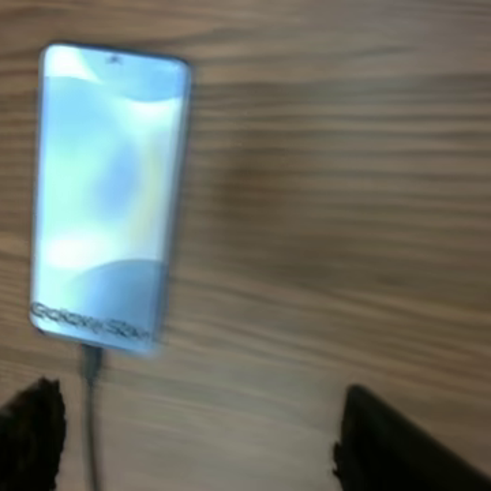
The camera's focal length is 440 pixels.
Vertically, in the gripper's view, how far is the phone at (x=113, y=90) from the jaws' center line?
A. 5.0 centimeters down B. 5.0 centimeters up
B
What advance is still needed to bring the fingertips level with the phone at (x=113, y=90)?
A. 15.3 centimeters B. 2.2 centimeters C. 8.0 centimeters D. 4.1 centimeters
A
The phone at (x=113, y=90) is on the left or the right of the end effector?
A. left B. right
A
